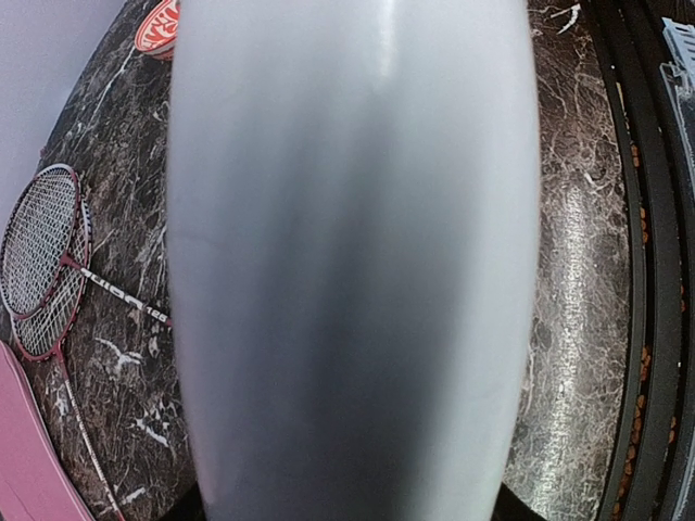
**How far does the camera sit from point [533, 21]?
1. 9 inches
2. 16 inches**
1.

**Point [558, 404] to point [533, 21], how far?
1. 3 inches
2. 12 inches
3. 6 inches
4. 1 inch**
2.

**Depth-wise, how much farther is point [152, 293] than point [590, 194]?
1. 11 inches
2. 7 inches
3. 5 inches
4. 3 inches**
4.

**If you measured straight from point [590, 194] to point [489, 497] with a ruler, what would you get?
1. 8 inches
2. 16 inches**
1.

